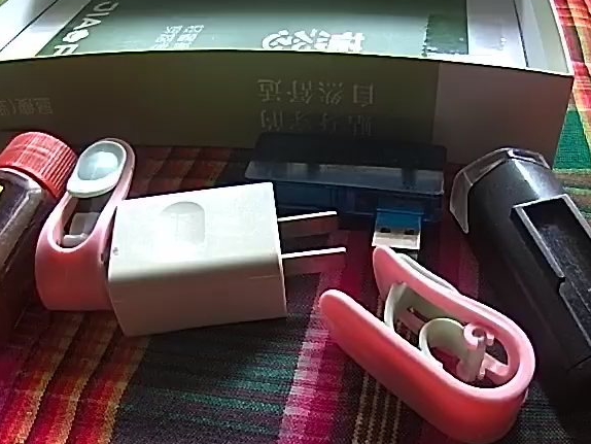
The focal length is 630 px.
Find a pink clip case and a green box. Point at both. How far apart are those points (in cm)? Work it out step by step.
Pink clip case: at (472, 400), depth ~ 11.7 cm
Green box: at (391, 27), depth ~ 24.4 cm
Gap across the image ~ 13.5 cm
Depth gap = 24.4 - 11.7 = 12.7 cm
Total distance = sqrt(gap across the image**2 + depth gap**2) = sqrt(13.5**2 + 12.7**2) = 18.5 cm
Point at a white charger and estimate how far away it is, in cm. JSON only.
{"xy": [192, 260], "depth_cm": 13.7}
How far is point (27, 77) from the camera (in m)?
0.175
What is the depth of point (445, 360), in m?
0.132
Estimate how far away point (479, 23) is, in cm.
24.9
